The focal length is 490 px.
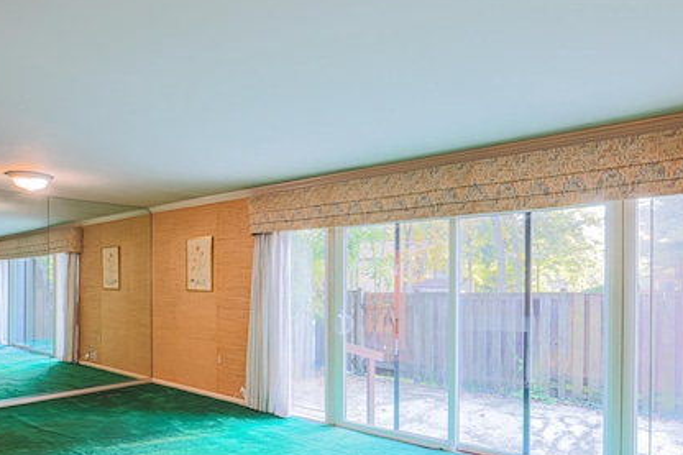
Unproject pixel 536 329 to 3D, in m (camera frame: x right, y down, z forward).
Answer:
(1.51, 0.80, 3.76)

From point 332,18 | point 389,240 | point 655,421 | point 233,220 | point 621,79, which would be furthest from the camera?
point 233,220

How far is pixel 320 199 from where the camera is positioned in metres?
4.81

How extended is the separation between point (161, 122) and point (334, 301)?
7.88 ft

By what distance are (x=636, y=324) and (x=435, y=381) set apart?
165 centimetres

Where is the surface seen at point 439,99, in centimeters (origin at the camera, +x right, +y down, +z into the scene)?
(55, -72, 288)

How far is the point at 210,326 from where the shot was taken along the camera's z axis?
5.96 m

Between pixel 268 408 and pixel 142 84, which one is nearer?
pixel 142 84

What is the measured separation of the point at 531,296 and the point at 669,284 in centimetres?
91

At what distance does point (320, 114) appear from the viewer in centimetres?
315

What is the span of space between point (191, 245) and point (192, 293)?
61 centimetres

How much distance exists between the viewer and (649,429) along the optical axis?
3.21 m

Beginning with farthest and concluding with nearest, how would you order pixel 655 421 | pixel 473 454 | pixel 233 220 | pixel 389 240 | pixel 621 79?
pixel 233 220 → pixel 389 240 → pixel 473 454 → pixel 655 421 → pixel 621 79

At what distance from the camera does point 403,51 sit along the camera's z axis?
2311mm

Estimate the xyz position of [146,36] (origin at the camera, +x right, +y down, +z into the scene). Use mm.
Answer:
(-829, -800, 2202)

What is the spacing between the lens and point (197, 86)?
2.73 m

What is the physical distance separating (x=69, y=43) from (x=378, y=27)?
4.43ft

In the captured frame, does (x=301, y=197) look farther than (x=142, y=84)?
Yes

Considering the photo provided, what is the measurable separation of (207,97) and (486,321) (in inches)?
106

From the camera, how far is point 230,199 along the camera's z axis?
5857 mm

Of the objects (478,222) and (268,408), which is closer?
(478,222)

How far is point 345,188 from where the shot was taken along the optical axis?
4651mm

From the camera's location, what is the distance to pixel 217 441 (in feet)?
13.8
